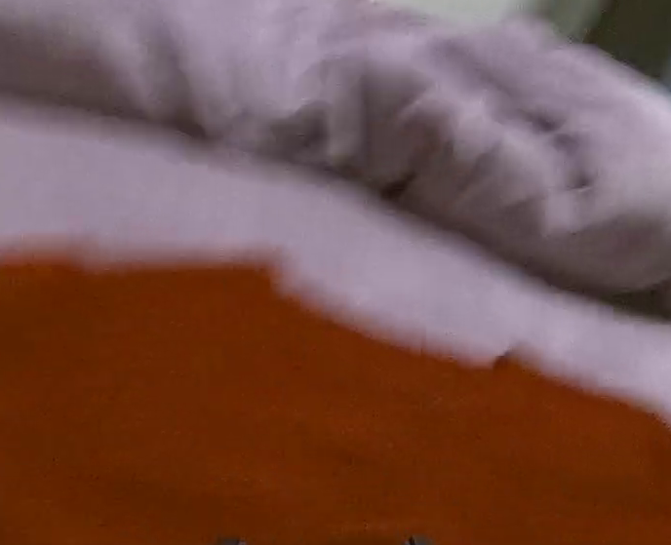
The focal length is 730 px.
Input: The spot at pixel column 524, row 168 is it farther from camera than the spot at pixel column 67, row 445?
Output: Yes
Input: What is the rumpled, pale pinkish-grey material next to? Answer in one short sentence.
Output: It is next to a smooth pale strip that borders a rusty-orange surface.
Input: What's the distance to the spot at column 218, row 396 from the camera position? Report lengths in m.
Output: 0.298 meters
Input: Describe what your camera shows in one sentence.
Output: A blurry close-up shows a rusty-orange, cloth-like surface with a pale lilac strip along its edge and bunched, pale pinkish-grey fabric beyond it.
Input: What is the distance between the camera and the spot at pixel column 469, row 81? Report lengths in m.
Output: 0.636 meters
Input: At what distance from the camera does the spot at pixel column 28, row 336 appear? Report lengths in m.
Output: 0.274 meters
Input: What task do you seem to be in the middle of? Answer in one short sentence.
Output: I seem to be handling or arranging fabric, though the exact task isn't clear.
